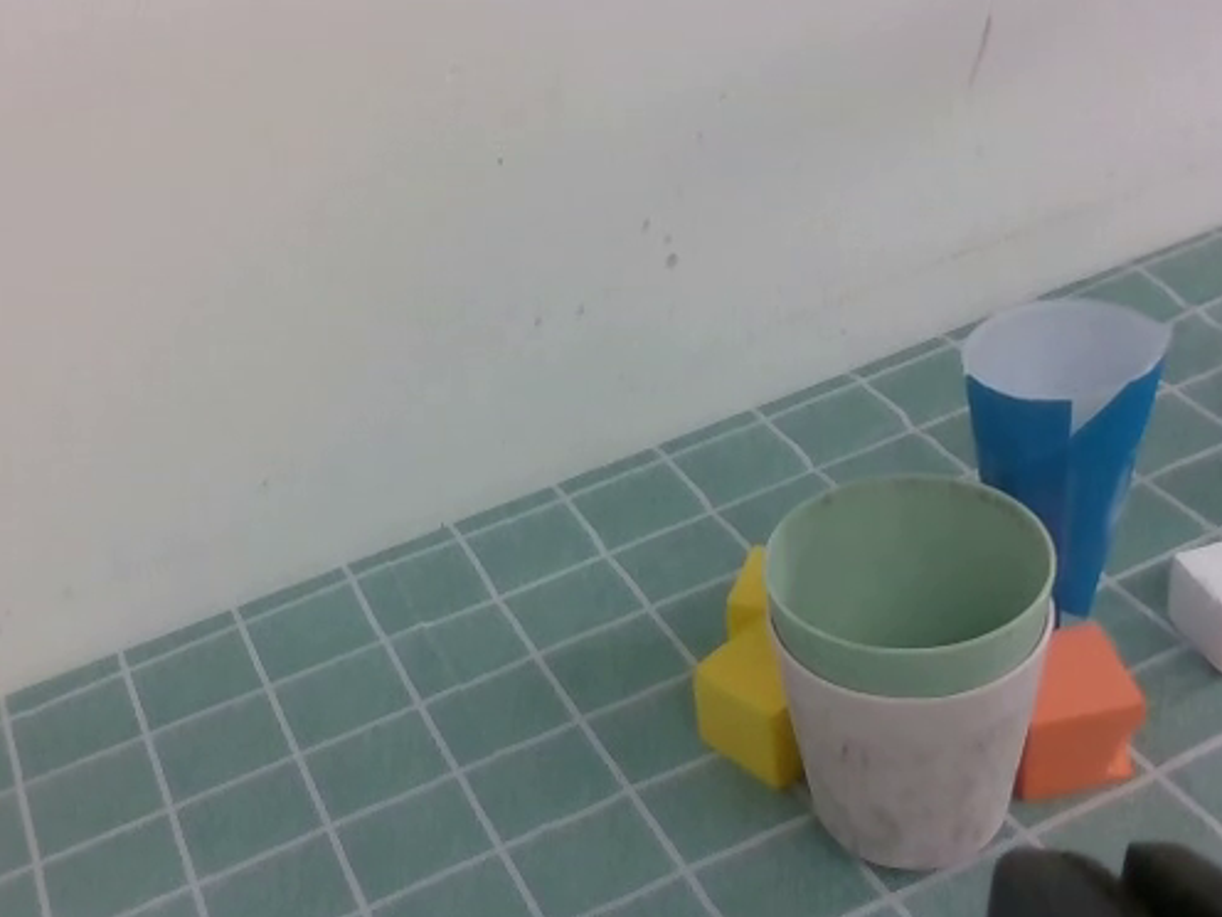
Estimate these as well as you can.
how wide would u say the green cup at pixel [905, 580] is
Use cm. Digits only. 7.8
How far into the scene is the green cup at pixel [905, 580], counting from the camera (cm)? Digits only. 46.9
